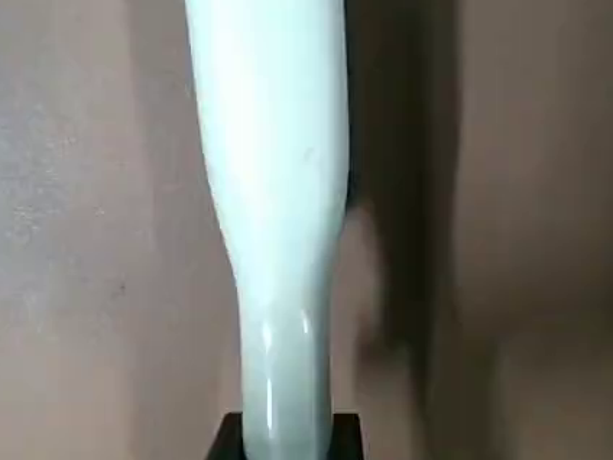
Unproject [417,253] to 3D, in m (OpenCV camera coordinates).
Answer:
(0.038, 0.008, 0.193)

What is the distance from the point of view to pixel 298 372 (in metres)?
0.13

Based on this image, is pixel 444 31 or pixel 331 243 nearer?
pixel 331 243

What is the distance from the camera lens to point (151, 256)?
20.0 cm

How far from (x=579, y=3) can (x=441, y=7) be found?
0.04 meters

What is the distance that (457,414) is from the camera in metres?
0.20

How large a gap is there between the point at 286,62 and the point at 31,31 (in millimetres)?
117

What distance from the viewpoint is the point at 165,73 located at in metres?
0.19

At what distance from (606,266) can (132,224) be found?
16.6 cm

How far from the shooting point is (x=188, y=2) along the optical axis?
128mm

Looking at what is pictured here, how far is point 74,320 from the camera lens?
20.7 centimetres

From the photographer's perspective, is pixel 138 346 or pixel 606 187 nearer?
pixel 606 187

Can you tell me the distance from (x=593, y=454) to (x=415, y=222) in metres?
0.11

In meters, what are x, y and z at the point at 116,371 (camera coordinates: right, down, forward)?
(-0.070, 0.052, 0.208)

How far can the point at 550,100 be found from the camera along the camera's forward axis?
7.14 inches

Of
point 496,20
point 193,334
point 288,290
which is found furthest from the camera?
point 193,334

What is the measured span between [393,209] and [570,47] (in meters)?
0.08

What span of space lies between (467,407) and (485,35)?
5.09 inches

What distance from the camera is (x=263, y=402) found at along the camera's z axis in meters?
0.13

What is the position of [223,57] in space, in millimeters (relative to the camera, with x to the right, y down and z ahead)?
(-18, -37, 123)

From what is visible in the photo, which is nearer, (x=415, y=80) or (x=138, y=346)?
(x=415, y=80)

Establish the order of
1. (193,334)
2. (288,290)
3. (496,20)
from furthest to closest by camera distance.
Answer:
(193,334), (496,20), (288,290)

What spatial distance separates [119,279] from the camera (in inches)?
7.98
